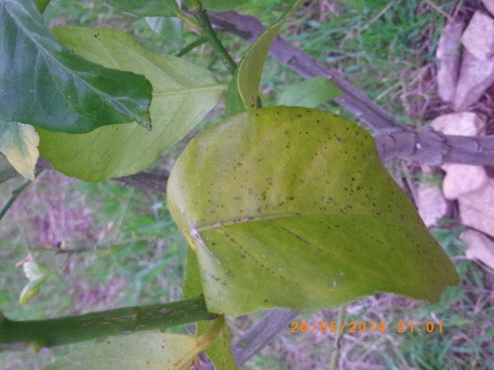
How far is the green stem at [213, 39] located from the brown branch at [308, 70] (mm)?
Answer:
About 188 millimeters.
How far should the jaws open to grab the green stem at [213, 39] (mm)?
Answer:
About 6 millimeters.
